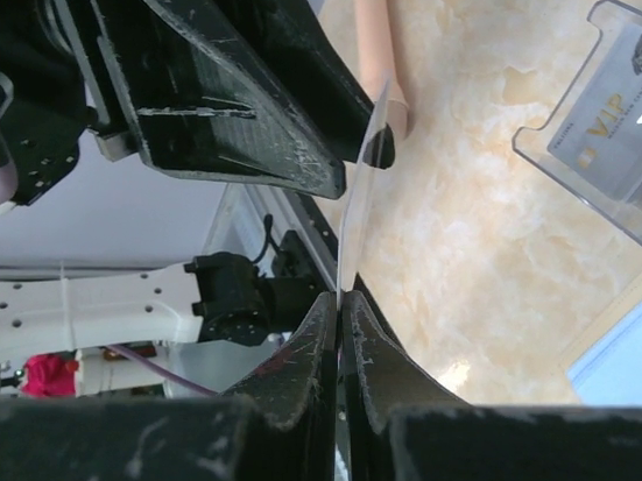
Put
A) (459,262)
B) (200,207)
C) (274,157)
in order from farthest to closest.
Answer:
1. (200,207)
2. (459,262)
3. (274,157)

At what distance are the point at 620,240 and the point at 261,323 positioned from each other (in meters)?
0.340

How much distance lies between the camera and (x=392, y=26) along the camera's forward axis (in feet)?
1.628

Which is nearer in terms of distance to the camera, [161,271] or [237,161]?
[237,161]

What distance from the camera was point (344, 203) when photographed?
56.0 cm

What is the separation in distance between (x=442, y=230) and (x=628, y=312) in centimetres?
16.9

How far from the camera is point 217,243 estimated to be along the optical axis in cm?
86.0

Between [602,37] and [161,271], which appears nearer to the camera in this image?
[602,37]

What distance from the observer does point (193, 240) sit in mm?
889

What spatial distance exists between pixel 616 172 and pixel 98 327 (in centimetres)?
42.2

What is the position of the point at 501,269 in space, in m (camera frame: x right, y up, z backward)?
(0.139, -0.022, -0.379)

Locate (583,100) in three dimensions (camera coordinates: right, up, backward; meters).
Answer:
(0.160, 0.085, -0.294)

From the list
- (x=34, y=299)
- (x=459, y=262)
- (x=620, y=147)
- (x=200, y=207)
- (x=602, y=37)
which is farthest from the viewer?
(x=200, y=207)

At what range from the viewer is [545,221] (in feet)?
1.141

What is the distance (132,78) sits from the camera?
0.556ft

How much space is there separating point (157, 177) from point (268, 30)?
65.5 cm

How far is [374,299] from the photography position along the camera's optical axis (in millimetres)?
510

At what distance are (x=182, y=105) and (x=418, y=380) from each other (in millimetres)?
128

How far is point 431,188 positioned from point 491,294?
0.112m

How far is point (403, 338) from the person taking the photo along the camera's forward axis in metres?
0.472

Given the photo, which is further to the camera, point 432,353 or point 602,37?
point 432,353

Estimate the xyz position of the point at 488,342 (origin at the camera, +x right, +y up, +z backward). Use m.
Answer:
(0.132, -0.080, -0.388)

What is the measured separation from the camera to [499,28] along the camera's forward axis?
0.386 m
